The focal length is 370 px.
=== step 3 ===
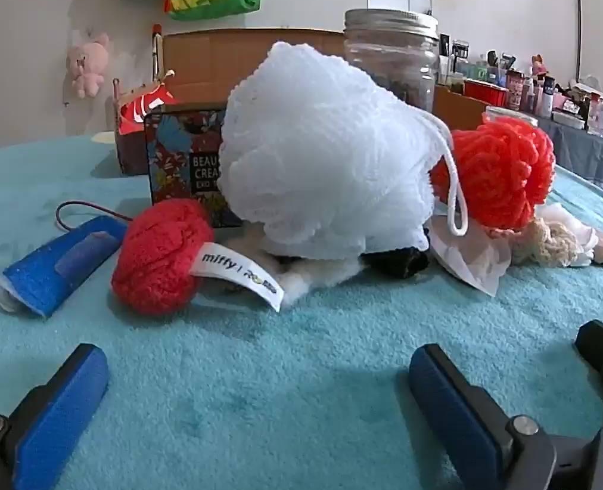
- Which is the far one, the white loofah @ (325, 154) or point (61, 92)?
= point (61, 92)
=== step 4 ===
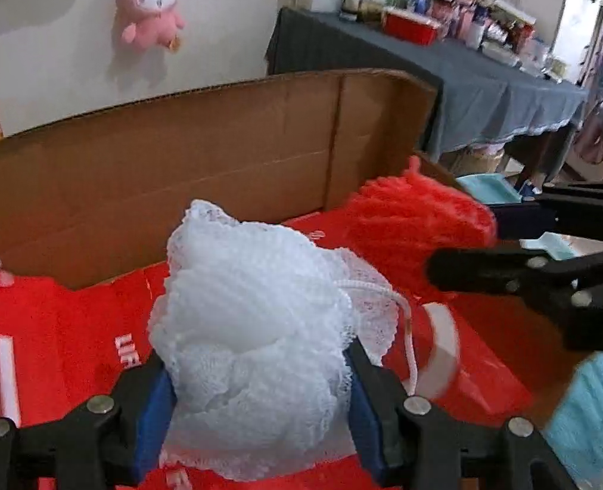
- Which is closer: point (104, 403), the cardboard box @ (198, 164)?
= point (104, 403)
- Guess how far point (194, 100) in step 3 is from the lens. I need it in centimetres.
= 48.7
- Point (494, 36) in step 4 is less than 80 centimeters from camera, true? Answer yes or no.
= no
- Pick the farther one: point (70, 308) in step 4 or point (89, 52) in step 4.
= point (89, 52) in step 4
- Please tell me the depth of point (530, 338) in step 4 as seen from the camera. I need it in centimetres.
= 24.6
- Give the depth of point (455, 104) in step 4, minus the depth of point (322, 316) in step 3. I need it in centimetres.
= 56.6
